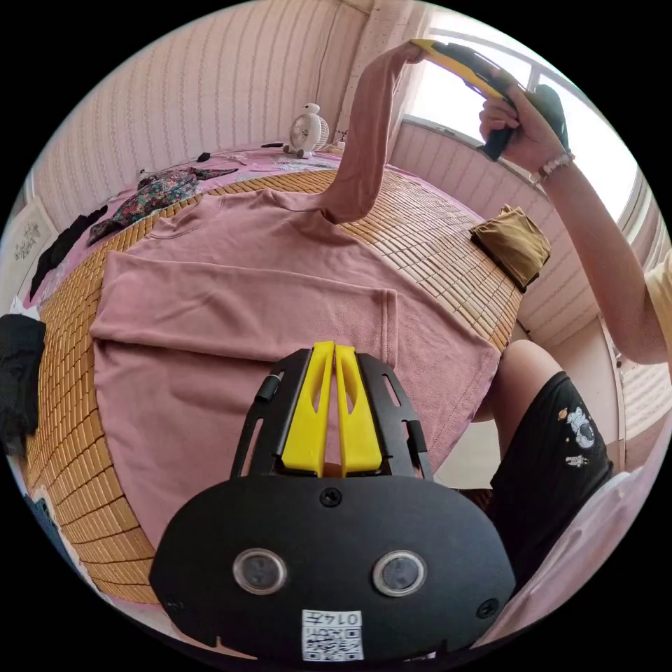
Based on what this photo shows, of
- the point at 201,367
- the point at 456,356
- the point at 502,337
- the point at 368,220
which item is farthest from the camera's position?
the point at 368,220

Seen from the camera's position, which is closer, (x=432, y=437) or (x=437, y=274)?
(x=432, y=437)

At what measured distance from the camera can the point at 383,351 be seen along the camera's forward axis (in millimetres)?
254

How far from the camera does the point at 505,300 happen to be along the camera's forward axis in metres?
0.42

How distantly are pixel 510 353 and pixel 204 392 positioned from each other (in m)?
0.56

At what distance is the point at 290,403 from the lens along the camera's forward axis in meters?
0.08

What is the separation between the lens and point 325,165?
2.411 ft

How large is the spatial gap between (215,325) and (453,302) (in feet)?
1.39

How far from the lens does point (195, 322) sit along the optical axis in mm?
234

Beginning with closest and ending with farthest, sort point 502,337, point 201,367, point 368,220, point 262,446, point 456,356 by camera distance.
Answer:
point 262,446
point 201,367
point 456,356
point 502,337
point 368,220

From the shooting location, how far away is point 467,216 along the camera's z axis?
726mm

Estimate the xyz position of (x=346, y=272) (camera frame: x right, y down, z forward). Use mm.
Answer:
(14, -120, 326)

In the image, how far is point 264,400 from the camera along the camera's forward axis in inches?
3.18

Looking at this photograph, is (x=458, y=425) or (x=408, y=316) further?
(x=408, y=316)

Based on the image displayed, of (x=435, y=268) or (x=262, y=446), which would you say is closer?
(x=262, y=446)

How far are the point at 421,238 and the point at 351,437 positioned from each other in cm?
55.2

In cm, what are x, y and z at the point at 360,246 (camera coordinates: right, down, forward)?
(4.3, -18.7, 35.9)

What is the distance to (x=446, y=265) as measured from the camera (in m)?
0.42

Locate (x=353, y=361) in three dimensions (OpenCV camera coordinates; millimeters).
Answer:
(8, 11, 109)

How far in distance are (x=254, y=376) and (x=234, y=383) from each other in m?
0.02

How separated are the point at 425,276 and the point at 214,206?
53.6 centimetres

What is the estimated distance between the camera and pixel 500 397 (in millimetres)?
316

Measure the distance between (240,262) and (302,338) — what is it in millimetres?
202
